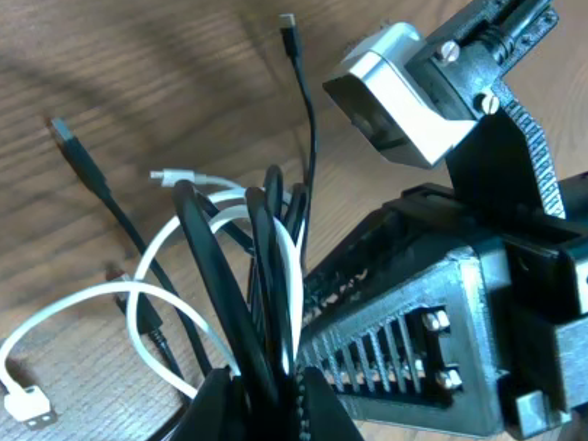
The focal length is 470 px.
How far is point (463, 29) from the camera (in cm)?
13.3
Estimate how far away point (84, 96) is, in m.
0.256
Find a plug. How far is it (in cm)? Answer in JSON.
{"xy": [26, 404], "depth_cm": 21.4}
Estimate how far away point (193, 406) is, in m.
0.075
